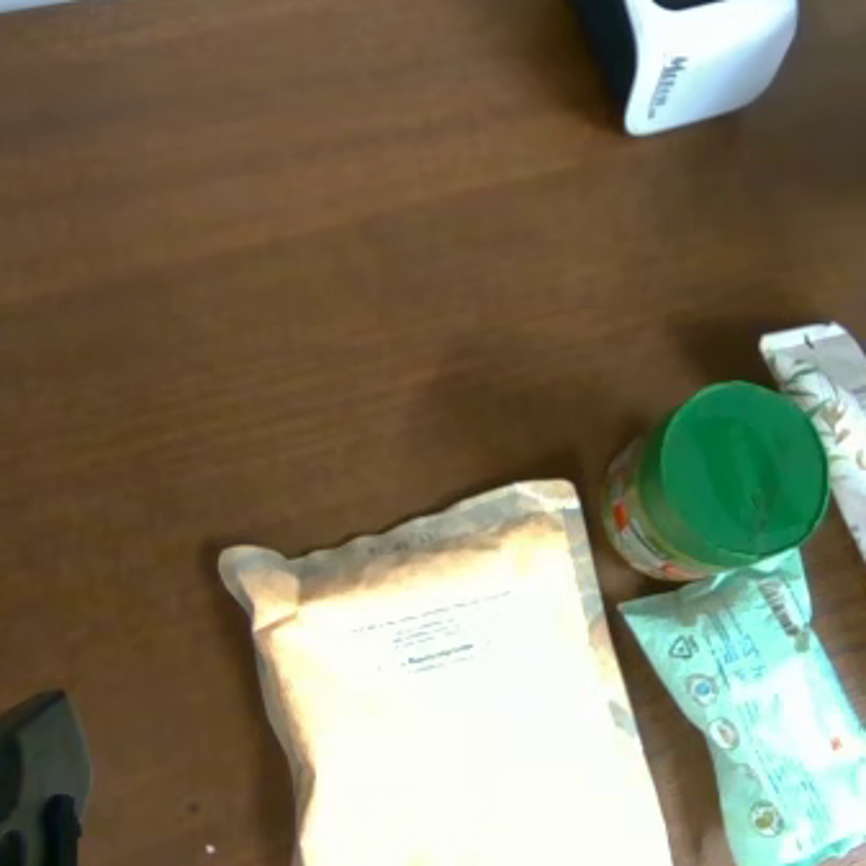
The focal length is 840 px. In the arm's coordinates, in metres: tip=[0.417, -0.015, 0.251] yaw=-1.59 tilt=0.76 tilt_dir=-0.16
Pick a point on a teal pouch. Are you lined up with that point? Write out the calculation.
Teal pouch: pixel (813, 800)
Where the gripper would land, going straight down: (416, 703)
Error right in the image ~ 0.154 m
Error up in the image ~ -0.036 m
Image right, in the arm's axes = (cos(yaw), sin(yaw)) = (cos(-1.59), sin(-1.59)) = (-0.019, -1.000)
Image up, in the arm's axes = (-sin(yaw), cos(yaw)) = (1.000, -0.019)
Move = error right * image right + error up * image up = 0.154 * (-0.019, -1.000) + (-0.036) * (1.000, -0.019) = (-0.039, -0.153) m
Target = tip + move = (0.417, -0.015) + (-0.039, -0.153) = (0.378, -0.168) m
Length of the move = sqrt((-0.039)**2 + (-0.153)**2) = 0.158 m
Lined up (within 0.02 m)? 0.158 >= 0.02, so no
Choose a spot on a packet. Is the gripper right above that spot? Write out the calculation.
Packet: pixel (440, 671)
Where the gripper would land, going straight down: (416, 703)
Error right in the image ~ 0.009 m
Error up in the image ~ 0.011 m
Image right, in the arm's axes = (cos(yaw), sin(yaw)) = (cos(-1.59), sin(-1.59)) = (-0.019, -1.000)
Image up, in the arm's axes = (-sin(yaw), cos(yaw)) = (1.000, -0.019)
Move = error right * image right + error up * image up = 0.009 * (-0.019, -1.000) + 0.011 * (1.000, -0.019) = (0.011, -0.009) m
Target = tip + move = (0.417, -0.015) + (0.011, -0.009) = (0.428, -0.024) m
Length of the move = sqrt(0.011**2 + (-0.009)**2) = 0.014 m
Lined up (within 0.02 m)? 0.014 < 0.02, so yes
